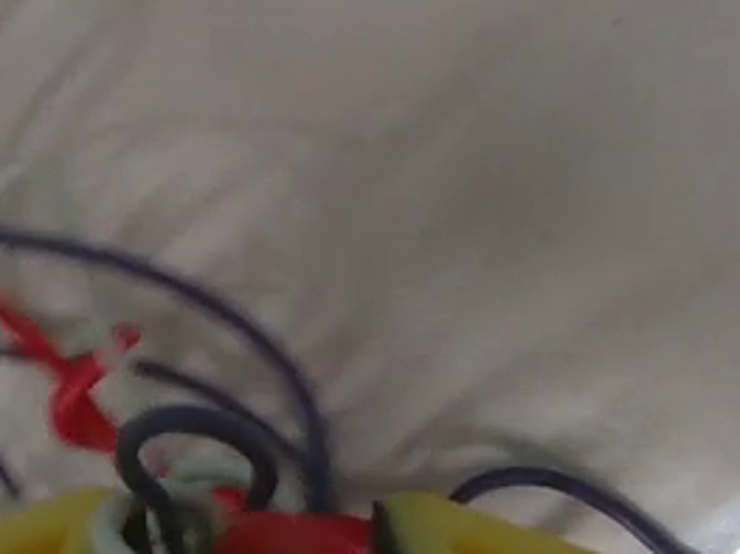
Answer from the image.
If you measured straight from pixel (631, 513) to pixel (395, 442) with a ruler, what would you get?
The segment joining pixel (631, 513) and pixel (395, 442) has a length of 1.0 inches.
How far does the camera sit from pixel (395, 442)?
The photo places pixel (395, 442) at a depth of 4.9 inches.
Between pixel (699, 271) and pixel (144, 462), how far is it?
A string stretched from pixel (144, 462) to pixel (699, 271) would measure 2.5 inches.
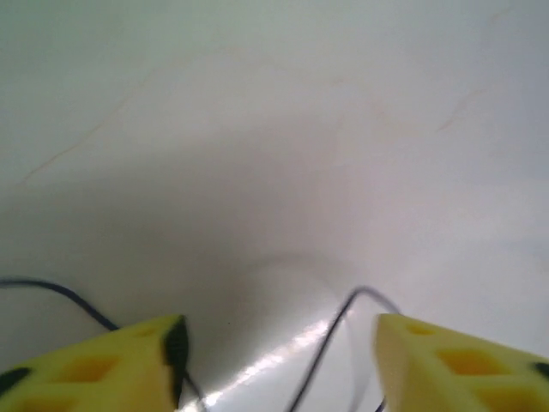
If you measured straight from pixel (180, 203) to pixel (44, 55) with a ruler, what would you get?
The segment joining pixel (180, 203) and pixel (44, 55) has a length of 2.3 inches.
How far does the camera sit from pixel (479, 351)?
The photo places pixel (479, 351) at a depth of 2.7 inches.
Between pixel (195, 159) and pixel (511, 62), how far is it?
A string stretched from pixel (511, 62) to pixel (195, 159) would measure 7.8 inches.
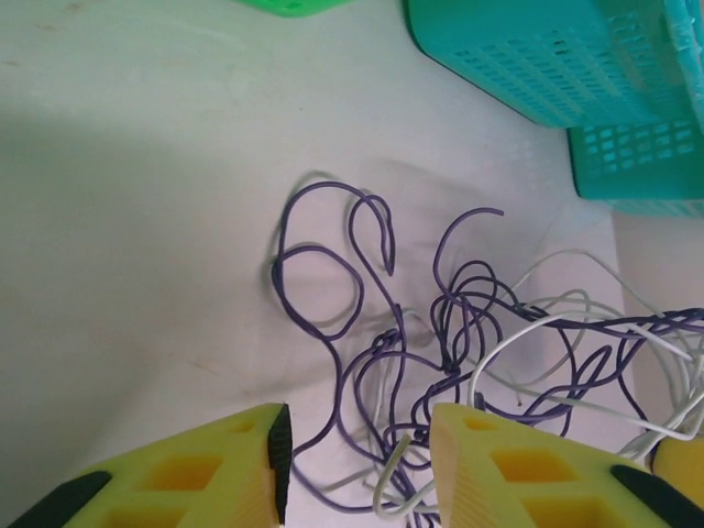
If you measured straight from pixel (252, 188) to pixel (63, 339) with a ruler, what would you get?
The segment joining pixel (252, 188) and pixel (63, 339) has a length of 2.5 inches.
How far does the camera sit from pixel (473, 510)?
The photo places pixel (473, 510) at a depth of 2.4 inches.
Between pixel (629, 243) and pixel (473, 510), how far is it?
A string stretched from pixel (473, 510) to pixel (629, 243) would measure 23.7 inches.
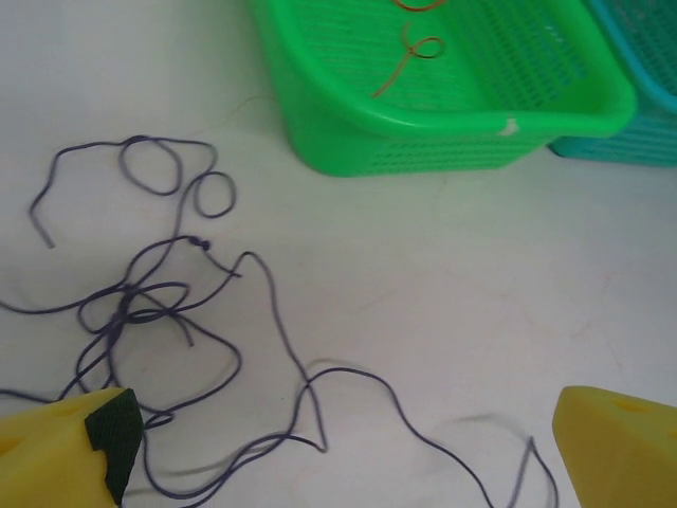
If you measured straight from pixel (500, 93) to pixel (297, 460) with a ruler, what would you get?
The segment joining pixel (500, 93) and pixel (297, 460) has a length of 13.1 inches.
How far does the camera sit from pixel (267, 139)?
The photo places pixel (267, 139) at a depth of 11.0 inches.
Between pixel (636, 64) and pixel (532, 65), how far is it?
A string stretched from pixel (532, 65) to pixel (636, 64) would measure 2.9 inches.
